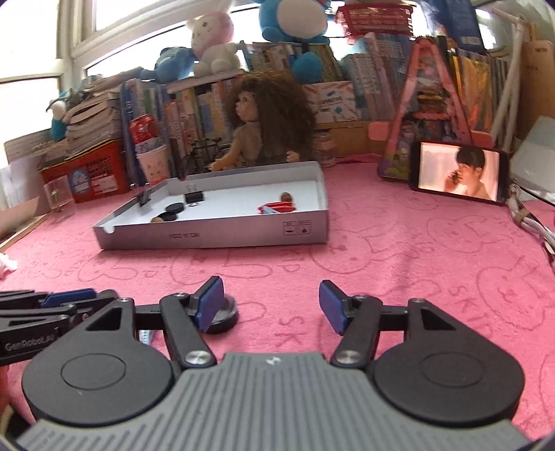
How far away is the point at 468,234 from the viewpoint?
222 mm

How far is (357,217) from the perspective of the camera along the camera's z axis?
30.0cm

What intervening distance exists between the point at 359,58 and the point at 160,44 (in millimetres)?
660

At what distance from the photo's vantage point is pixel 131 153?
23.98 inches

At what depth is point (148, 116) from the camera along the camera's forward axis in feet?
1.731

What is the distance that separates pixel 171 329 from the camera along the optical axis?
0.228 ft

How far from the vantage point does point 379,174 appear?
414 millimetres

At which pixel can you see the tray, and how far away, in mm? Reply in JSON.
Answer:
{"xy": [215, 236], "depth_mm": 265}

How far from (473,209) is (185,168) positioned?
2.032 feet

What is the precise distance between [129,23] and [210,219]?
2.974 feet

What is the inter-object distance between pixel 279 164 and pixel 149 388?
0.482m

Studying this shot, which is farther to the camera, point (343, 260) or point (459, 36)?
point (459, 36)

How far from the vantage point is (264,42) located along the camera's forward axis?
1.790 ft

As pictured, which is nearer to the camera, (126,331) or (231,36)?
(126,331)

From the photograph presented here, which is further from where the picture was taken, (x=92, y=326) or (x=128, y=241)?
(x=128, y=241)

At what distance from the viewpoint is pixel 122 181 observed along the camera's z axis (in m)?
0.615

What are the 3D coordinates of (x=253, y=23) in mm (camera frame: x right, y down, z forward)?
(-62, -589, 607)

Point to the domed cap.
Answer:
(222, 317)

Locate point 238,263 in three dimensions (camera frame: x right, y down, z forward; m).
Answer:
(-0.034, 0.040, 0.243)
